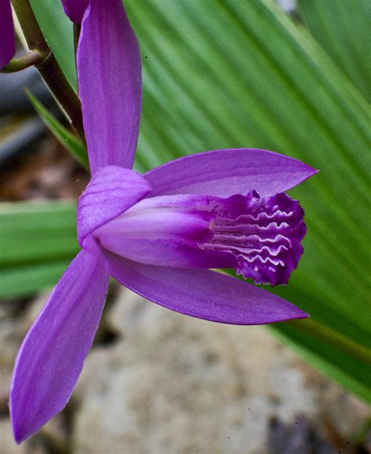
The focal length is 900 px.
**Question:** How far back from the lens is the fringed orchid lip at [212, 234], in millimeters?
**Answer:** 111 mm.

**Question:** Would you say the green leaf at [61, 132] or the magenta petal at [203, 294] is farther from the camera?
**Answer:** The green leaf.

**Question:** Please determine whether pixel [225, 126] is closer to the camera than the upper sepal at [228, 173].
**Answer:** No.

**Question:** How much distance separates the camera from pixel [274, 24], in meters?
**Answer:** 0.142 m.

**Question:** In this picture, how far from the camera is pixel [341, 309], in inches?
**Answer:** 6.0 in.

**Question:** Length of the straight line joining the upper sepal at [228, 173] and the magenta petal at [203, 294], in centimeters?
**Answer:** 1.5 cm.

